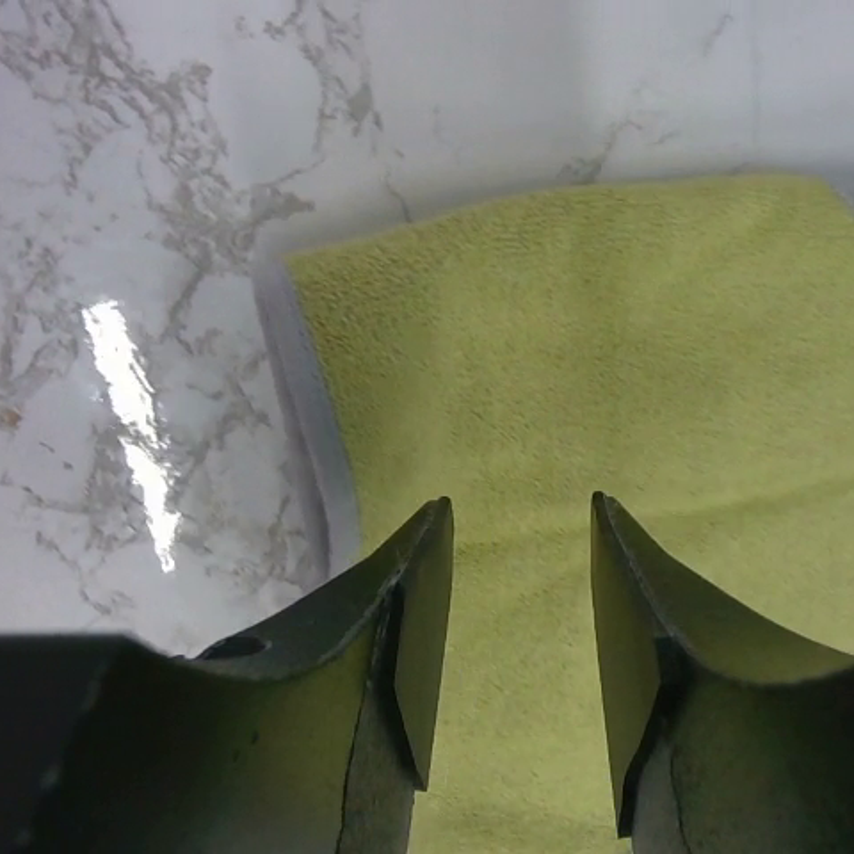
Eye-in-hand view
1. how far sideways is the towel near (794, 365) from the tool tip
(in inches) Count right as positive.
+3.3
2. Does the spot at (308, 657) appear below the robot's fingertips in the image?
yes
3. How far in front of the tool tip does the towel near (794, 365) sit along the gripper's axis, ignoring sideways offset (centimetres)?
6.8
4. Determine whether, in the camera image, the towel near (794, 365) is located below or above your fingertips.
above
